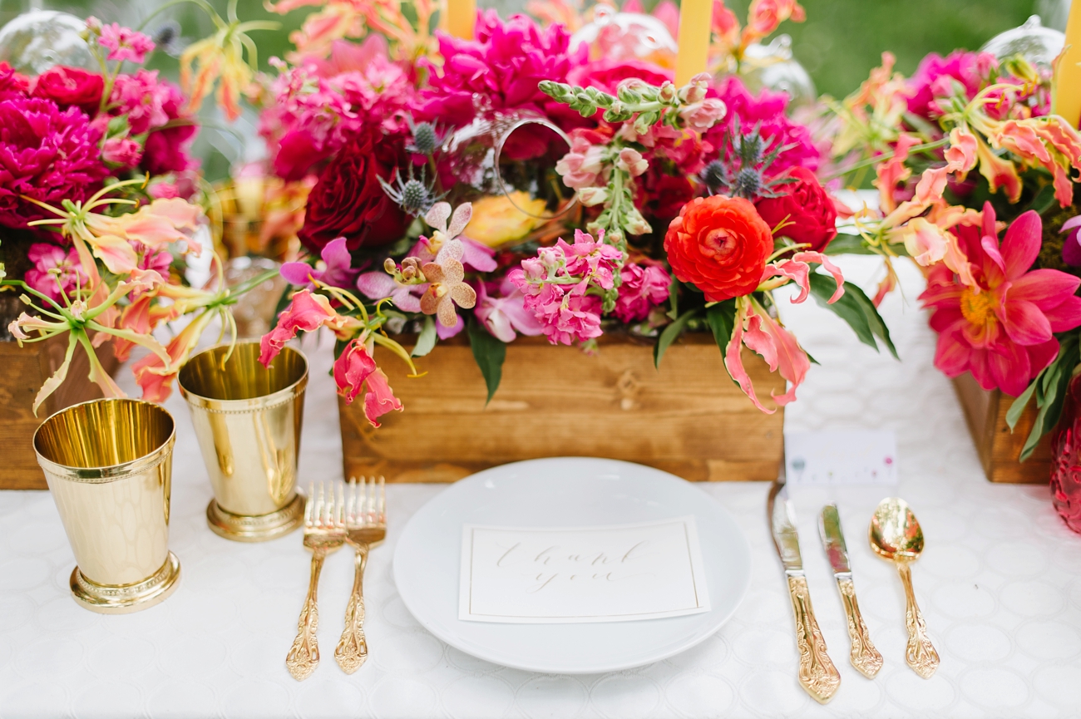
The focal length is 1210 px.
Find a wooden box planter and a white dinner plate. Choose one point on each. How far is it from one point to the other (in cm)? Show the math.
Wooden box planter: pixel (572, 412), depth ≈ 99.3 cm
White dinner plate: pixel (566, 509), depth ≈ 96.1 cm
Gap in the image plane ≈ 7.6 cm
Depth gap = 99.3 - 96.1 = 3.2 cm
Straight-line distance = √(gap in the image plane² + depth gap²) = √(7.6² + 3.2²) = 8.2 cm
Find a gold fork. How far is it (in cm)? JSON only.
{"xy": [362, 542], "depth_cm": 92.9}
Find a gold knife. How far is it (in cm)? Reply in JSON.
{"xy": [799, 593], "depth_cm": 88.3}
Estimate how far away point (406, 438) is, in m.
0.999
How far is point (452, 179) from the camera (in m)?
0.945
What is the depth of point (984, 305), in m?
0.949
